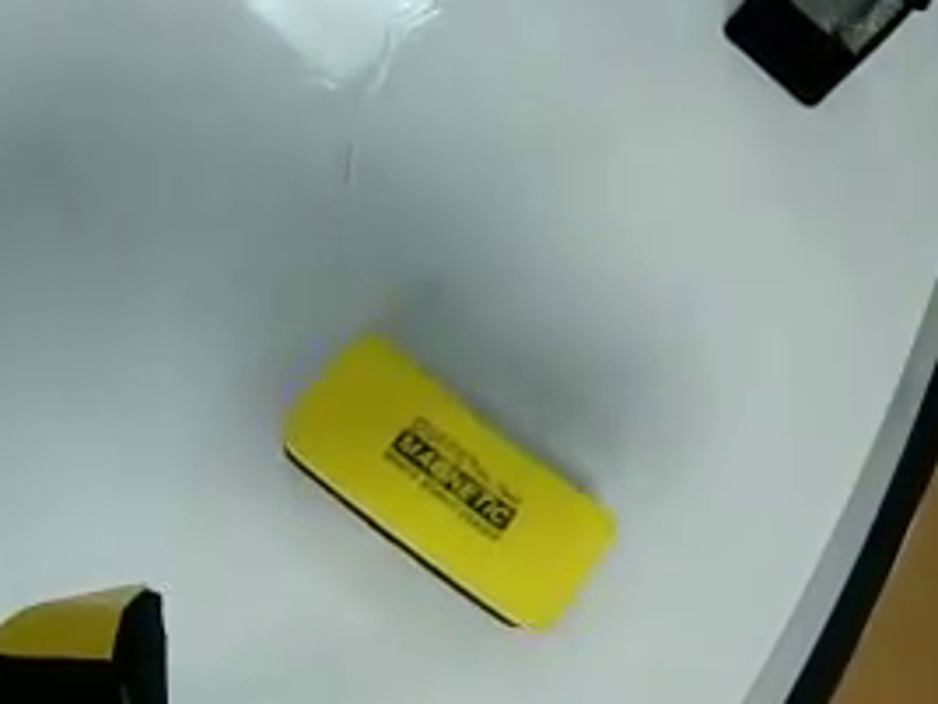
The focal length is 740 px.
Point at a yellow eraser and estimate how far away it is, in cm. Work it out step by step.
Pixel: (498, 523)
Edges: (316, 383), (580, 587)
Apparent size = √((580 - 316)² + (587 - 383)²) = 334 px
Physical size ≈ 10.8 cm
Depth = focal length · physical size / apparent size = 740 · 10.8 / 334 = 23.9 cm
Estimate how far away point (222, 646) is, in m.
0.204
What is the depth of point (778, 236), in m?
0.355
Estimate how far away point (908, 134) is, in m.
0.432
